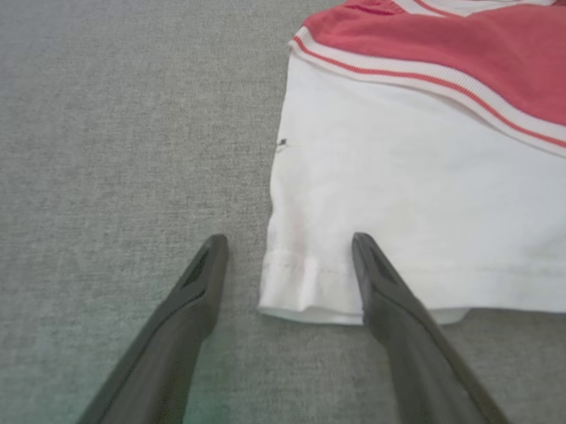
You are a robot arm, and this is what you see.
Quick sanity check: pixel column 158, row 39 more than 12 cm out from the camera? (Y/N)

Y

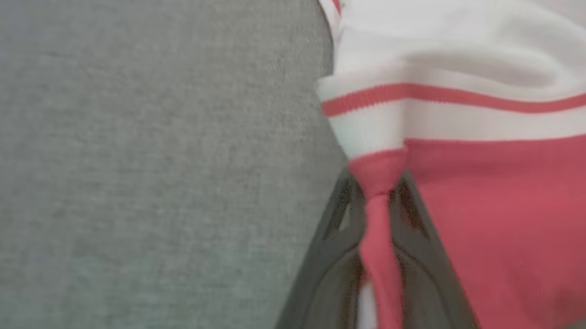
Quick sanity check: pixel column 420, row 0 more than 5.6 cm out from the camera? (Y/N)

Y

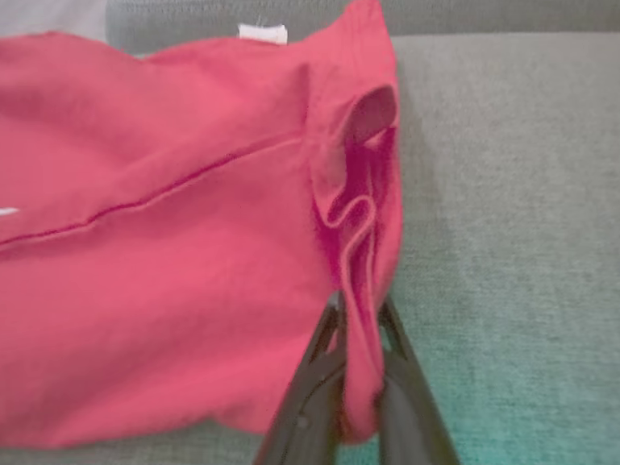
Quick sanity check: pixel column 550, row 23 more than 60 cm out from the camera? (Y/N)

N

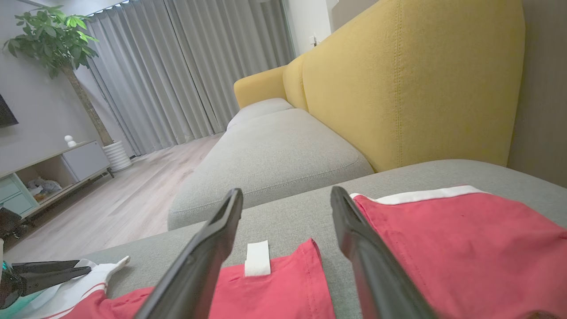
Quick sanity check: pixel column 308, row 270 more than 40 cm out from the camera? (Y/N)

N

